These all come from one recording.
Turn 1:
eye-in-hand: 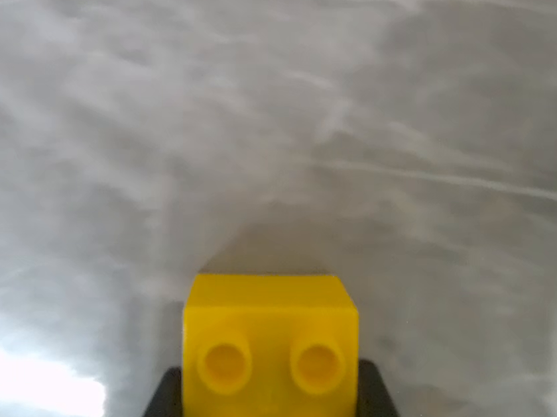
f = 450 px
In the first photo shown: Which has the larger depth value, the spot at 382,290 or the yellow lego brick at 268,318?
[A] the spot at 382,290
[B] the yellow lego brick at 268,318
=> [A]
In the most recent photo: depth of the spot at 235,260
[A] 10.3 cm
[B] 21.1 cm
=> [A]
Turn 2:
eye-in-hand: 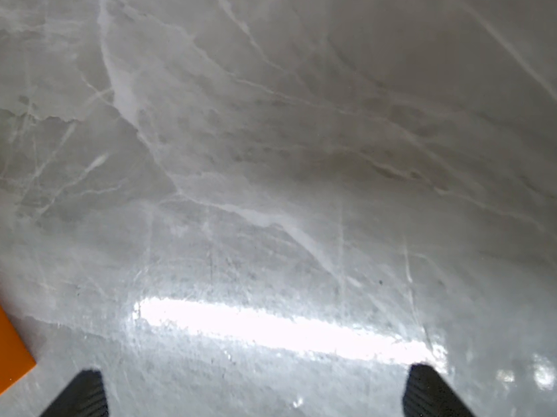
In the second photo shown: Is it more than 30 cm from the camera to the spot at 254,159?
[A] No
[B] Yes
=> [A]
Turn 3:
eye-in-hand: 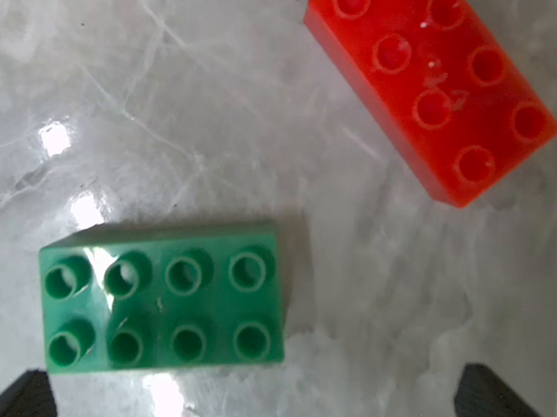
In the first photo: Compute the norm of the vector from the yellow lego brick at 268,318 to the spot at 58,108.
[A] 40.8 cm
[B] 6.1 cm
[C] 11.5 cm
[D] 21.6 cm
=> [B]
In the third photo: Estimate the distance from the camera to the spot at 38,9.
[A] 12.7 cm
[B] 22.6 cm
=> [A]
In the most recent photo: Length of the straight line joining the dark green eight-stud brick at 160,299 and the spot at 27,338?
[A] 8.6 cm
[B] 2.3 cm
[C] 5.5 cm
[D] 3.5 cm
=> [C]
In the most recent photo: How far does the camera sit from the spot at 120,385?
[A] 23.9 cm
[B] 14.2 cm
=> [B]
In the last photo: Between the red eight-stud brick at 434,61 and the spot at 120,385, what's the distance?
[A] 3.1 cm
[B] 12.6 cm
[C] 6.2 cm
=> [B]
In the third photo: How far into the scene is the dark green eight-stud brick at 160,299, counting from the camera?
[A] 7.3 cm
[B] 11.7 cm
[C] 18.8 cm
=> [B]
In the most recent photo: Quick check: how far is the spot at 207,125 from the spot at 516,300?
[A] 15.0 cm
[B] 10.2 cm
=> [B]
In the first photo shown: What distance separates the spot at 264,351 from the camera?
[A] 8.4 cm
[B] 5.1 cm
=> [A]
